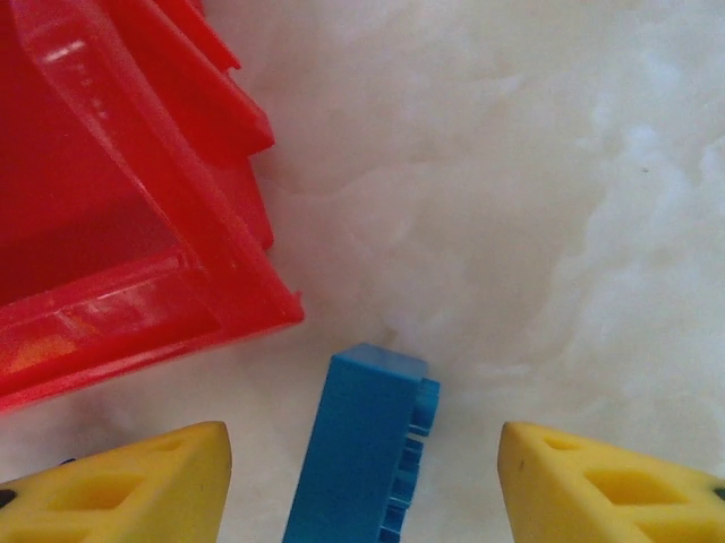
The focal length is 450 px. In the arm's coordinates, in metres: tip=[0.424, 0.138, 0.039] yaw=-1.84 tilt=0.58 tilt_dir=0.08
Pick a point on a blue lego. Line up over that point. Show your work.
Blue lego: pixel (360, 454)
Where the gripper would land: (365, 444)
Offset right in the image ≈ 0.000 m
Offset up in the image ≈ -0.001 m
Image right, in the arm's axes = (cos(yaw), sin(yaw)) = (cos(-1.84), sin(-1.84)) = (-0.266, -0.964)
Image up, in the arm's axes = (-sin(yaw), cos(yaw)) = (0.964, -0.266)
Move = offset right * image right + offset up * image up = 0.000 * (-0.266, -0.964) + (-0.001) * (0.964, -0.266) = (-0.001, 0.000) m
Goal = tip + move = (0.424, 0.138) + (-0.001, 0.000) = (0.423, 0.138) m
Length of the move = sqrt((-0.001)^2 + 0.000^2) = 0.001 m
Lined up before moving (within 0.02 m)? 0.001 < 0.02, so yes
